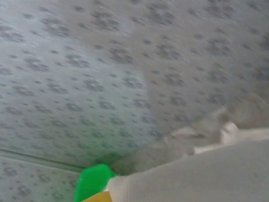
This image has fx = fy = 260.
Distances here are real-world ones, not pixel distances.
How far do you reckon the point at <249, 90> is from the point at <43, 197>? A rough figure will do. 79 centimeters
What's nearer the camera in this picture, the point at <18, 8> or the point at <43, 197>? the point at <18, 8>
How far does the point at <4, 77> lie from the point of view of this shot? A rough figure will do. 54 centimeters
